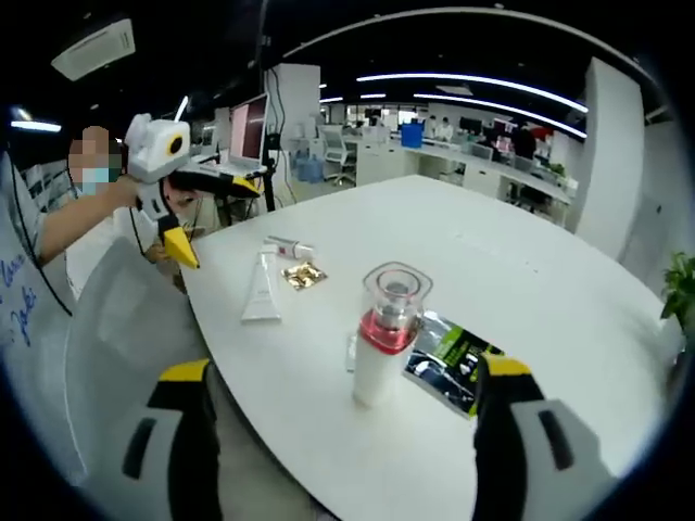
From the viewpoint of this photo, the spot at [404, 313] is 0.14 m away.
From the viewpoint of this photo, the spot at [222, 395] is 0.21 m away.
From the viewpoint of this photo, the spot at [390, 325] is 0.14 m away.
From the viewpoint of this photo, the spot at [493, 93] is 3.26 m away.
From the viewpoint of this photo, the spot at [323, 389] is 0.23 m away.
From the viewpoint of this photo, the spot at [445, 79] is 3.59 m away.
